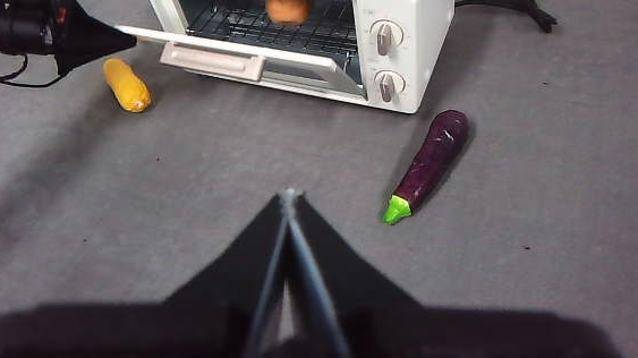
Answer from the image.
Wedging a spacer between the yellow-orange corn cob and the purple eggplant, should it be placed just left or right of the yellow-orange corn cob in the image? right
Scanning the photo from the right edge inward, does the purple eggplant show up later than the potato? no
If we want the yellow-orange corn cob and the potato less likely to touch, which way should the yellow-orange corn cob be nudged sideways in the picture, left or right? left
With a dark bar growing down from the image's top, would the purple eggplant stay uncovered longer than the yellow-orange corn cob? yes
